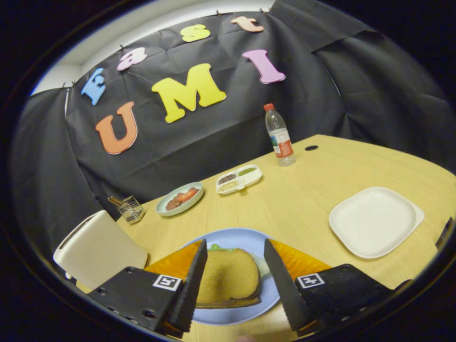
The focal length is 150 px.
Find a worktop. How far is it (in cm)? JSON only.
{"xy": [292, 199], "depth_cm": 32.0}
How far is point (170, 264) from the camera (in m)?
0.09
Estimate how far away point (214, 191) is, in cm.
51.9
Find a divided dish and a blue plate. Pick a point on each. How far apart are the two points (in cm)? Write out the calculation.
Divided dish: at (239, 179), depth ~ 50.5 cm
Blue plate: at (239, 237), depth ~ 23.5 cm
Gap across the image ~ 10.2 cm
Depth gap = 50.5 - 23.5 = 27.0 cm
Total distance = sqrt(gap across the image**2 + depth gap**2) = sqrt(10.2**2 + 27.0**2) = 28.9 cm
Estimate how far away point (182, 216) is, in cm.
43.0
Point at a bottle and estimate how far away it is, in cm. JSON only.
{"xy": [279, 135], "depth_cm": 44.8}
